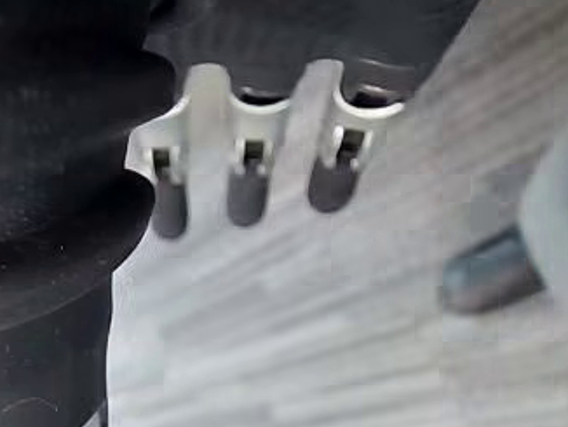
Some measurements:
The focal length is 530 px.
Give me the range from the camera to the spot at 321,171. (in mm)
188 mm
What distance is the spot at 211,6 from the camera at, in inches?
3 in
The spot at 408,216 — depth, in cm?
63 cm
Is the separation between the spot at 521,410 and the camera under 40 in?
yes
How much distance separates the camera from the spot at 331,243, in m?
0.69 m
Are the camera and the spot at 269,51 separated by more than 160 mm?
no
